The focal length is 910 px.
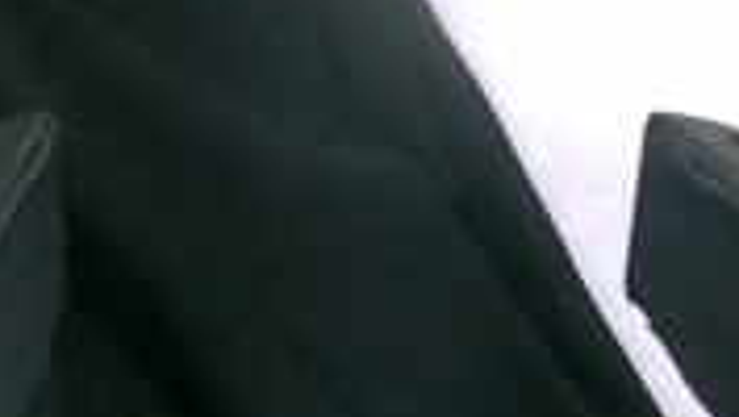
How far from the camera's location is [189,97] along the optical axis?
0.553 feet

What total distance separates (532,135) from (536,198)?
0.044 feet

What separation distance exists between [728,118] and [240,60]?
0.09 metres

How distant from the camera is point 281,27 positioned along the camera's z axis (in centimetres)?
17.8

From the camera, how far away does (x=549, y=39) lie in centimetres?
17.8

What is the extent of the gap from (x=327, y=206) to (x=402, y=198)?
1.3cm

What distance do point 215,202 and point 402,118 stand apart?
3.8 centimetres

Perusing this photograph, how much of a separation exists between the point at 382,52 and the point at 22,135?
0.327 ft

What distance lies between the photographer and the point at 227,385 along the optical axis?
5.55 inches

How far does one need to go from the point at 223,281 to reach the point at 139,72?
0.04 m

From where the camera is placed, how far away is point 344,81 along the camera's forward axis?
0.571ft

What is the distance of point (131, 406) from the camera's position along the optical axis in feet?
0.47

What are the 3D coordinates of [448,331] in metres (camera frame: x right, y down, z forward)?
(0.012, 0.019, 0.149)

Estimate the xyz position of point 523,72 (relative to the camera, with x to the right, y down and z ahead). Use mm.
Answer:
(29, -26, 175)

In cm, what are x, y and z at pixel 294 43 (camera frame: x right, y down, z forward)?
(-1.5, -3.3, 17.6)

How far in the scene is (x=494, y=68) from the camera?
0.574 ft

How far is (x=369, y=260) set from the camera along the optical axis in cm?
15.8

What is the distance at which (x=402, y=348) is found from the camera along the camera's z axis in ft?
0.48
